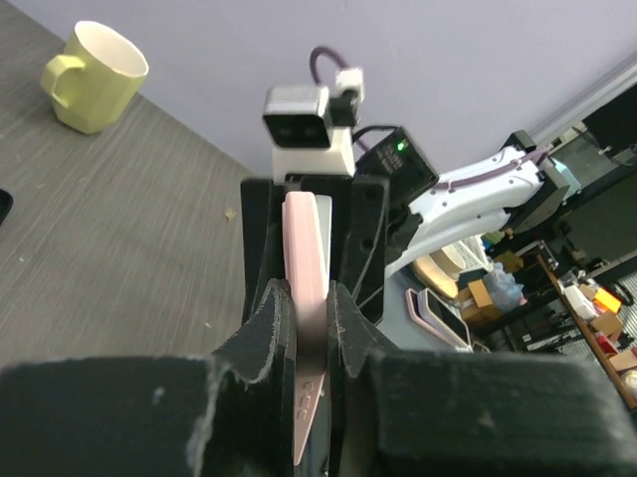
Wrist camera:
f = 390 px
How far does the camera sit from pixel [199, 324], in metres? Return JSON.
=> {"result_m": 0.450}
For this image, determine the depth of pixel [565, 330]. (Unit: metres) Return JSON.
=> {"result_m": 3.308}
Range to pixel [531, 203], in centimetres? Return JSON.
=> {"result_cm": 48.4}
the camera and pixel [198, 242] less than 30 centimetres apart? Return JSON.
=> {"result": false}
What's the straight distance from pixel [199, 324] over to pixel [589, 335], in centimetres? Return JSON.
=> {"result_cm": 270.8}
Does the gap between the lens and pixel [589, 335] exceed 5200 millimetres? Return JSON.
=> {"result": false}
